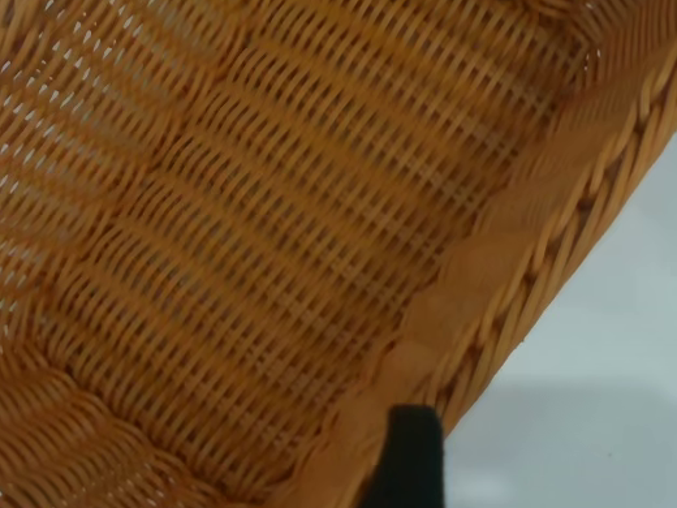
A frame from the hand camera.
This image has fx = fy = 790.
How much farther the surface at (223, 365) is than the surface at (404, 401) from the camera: 8.3 centimetres.
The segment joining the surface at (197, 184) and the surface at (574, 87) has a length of 15.5 centimetres.
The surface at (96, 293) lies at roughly 33.1 centimetres from the camera.
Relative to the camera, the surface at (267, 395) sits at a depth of 31.1 centimetres.
